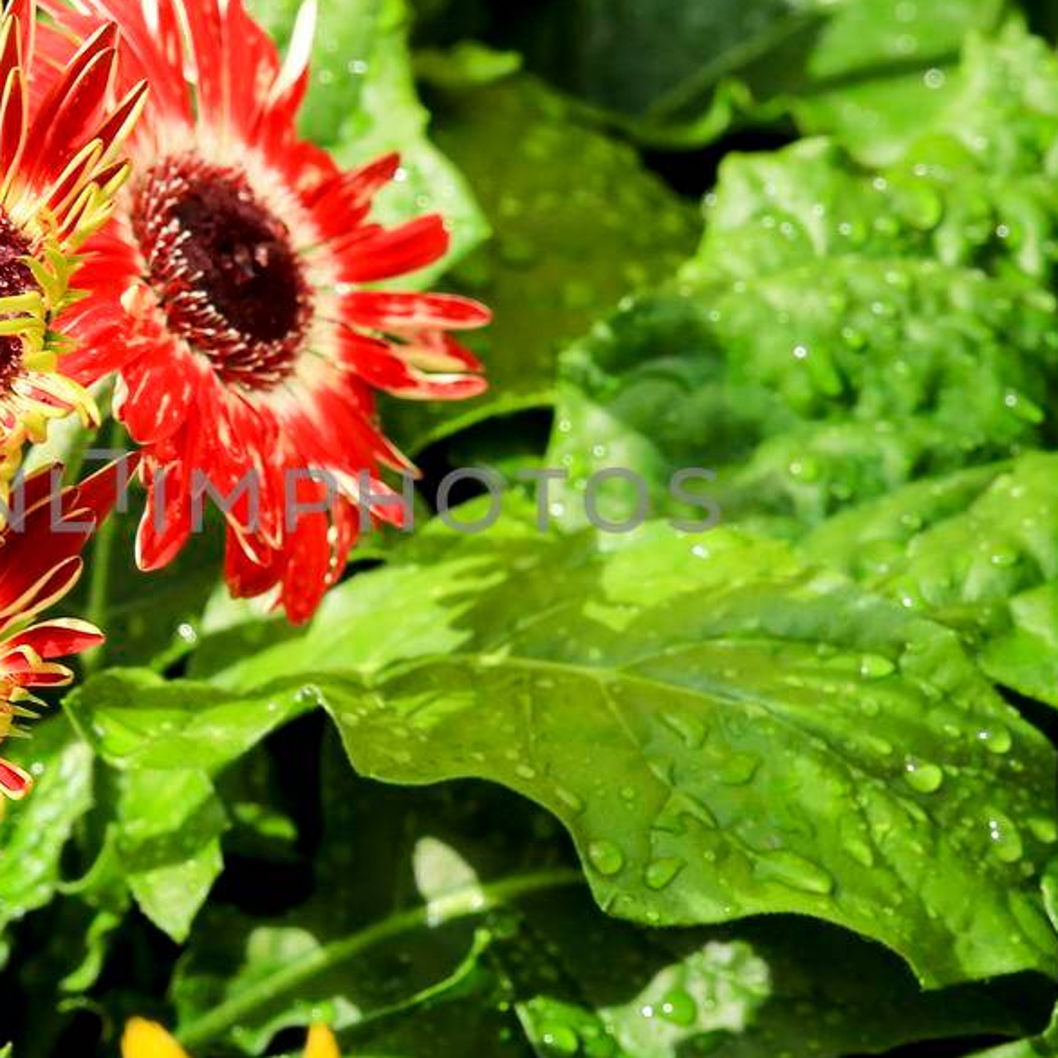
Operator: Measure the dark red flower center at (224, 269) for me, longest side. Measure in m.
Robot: I'd put the dark red flower center at (224, 269) at 0.028 m.
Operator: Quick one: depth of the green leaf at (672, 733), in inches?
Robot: That's 17.0 in.
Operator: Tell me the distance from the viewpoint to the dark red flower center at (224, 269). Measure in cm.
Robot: Its depth is about 41.9 cm.
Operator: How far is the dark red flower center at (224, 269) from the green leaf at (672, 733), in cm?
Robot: Straight line: 7.5 cm.
